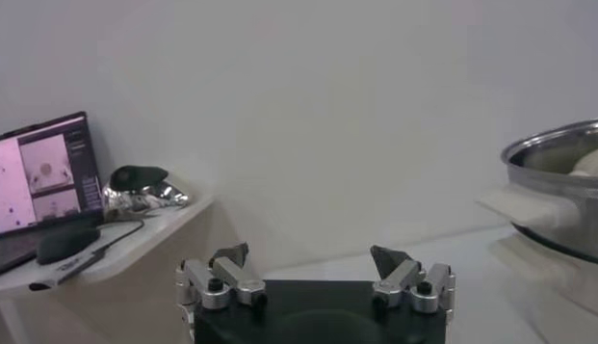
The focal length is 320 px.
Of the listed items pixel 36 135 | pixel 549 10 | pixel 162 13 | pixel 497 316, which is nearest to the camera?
pixel 497 316

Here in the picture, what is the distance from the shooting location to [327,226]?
71.6 centimetres

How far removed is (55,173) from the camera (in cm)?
72.6

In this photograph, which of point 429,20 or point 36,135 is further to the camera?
point 36,135

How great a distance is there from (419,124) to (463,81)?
0.386 feet

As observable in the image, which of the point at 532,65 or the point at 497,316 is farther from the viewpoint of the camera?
the point at 532,65

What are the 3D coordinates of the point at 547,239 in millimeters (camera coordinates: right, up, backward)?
(239, -65, -301)

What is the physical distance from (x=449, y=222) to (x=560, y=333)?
0.36 metres

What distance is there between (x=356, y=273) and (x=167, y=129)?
520 millimetres

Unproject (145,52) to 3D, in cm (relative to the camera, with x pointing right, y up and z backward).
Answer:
(-33.6, 26.2, -69.2)

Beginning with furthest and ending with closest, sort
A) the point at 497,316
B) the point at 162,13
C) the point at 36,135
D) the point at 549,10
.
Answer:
the point at 36,135
the point at 162,13
the point at 549,10
the point at 497,316

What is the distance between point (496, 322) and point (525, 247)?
0.16 metres

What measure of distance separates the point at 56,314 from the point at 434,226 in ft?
3.36

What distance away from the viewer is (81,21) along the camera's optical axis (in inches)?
27.38

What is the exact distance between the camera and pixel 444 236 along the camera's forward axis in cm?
68.3

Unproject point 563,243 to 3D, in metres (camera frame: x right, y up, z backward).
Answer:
(0.240, -0.064, -0.283)

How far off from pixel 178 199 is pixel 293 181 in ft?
0.82

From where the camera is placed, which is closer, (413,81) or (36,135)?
(413,81)

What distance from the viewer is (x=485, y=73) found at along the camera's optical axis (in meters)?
0.62

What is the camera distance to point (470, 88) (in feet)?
2.06

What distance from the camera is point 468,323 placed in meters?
0.43

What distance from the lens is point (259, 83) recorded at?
676mm

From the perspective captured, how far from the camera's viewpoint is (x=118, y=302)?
2.719 feet
